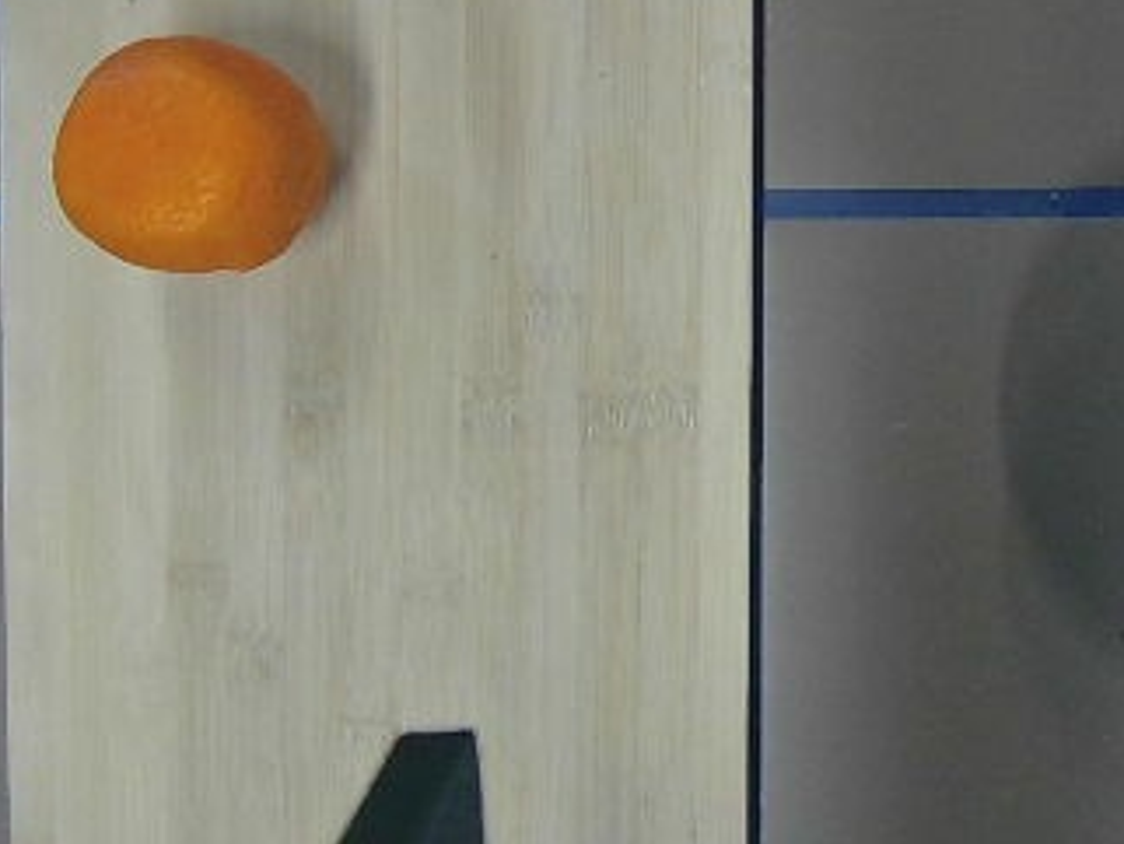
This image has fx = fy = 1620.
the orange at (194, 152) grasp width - 0.074 m
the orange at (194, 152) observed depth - 0.457 m
